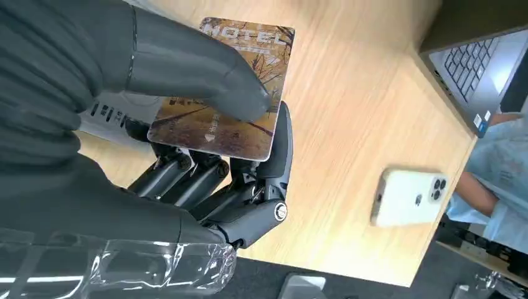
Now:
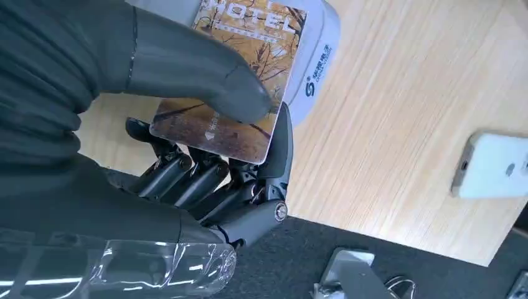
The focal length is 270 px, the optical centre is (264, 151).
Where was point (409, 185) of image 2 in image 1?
[331, 217]
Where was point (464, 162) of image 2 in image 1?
[379, 194]
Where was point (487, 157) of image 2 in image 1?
[398, 190]
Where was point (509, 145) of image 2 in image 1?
[415, 178]
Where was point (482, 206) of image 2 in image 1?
[399, 232]
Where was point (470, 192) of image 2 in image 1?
[386, 222]
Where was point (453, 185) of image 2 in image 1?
[372, 216]
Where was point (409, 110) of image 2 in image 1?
[325, 151]
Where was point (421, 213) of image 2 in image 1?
[345, 243]
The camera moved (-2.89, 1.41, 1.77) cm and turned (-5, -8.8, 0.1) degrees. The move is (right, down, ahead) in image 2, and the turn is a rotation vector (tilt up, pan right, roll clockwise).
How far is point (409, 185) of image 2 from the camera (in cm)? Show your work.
In image 1: (331, 217)
Lens distortion: small
With the camera's turn undone = (331, 217) rotated by (5, 8.8, -0.1) degrees = (376, 195)
Disparity in x = 376 - 409 = -33 px
Pixels from centre = 376 - 264 = 112 px
Depth = (focal length × move right - pixels from centre × move ahead) / disparity = (270 × (-2.89) - 112 × 1.77) / (-33) = (-780.3 - 198.24) / (-33) = -978.54 / (-33) = 29.7 cm
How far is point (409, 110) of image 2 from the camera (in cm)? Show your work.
In image 1: (325, 151)
Lens distortion: small
With the camera's turn undone = (325, 151) rotated by (5, 8.8, -0.1) degrees = (371, 127)
Disparity in x = 371 - 409 = -38 px
Pixels from centre = 371 - 264 = 107 px
Depth = (focal length × move right - pixels from centre × move ahead) / disparity = (270 × (-2.89) - 107 × 1.77) / (-38) = (-780.3 - 189.39) / (-38) = -969.69 / (-38) = 25.5 cm
